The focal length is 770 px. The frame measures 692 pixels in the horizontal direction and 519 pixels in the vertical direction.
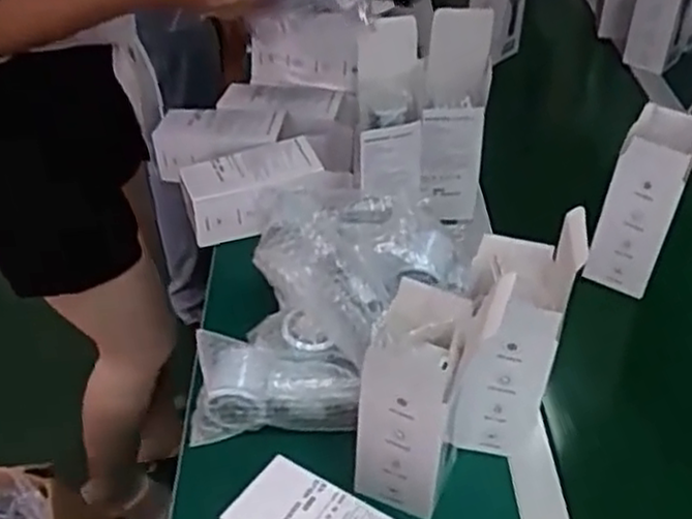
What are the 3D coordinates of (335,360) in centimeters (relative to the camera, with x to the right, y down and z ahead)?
(-1.0, 9.5, 72.2)

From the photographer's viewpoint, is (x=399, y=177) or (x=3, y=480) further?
(x=3, y=480)

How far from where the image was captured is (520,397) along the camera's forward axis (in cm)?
64.5

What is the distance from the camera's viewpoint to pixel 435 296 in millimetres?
582

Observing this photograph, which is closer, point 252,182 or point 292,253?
point 292,253

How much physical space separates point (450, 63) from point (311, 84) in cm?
28.4

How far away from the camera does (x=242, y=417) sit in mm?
698

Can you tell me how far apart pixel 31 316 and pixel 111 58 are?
105.2 centimetres

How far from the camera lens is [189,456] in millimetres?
713

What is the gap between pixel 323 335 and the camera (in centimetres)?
71.8

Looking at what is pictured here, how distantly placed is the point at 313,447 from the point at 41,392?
1296mm

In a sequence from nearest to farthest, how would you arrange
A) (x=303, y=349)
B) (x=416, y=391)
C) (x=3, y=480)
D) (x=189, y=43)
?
1. (x=416, y=391)
2. (x=303, y=349)
3. (x=3, y=480)
4. (x=189, y=43)

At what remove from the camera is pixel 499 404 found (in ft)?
2.133

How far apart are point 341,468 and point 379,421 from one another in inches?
5.42

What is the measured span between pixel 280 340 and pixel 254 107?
1.298 ft

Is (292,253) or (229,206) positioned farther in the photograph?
(229,206)

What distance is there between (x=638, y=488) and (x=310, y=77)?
719 mm

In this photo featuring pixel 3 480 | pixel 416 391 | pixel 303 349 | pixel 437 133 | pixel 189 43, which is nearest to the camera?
pixel 416 391

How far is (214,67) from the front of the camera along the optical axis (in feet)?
4.171

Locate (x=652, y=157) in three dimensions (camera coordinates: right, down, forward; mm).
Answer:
(301, -100, 742)

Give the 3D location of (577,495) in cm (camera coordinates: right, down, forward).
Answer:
(33.2, 33.8, 108.7)

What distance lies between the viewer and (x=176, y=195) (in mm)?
1554

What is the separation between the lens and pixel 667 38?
1170 millimetres
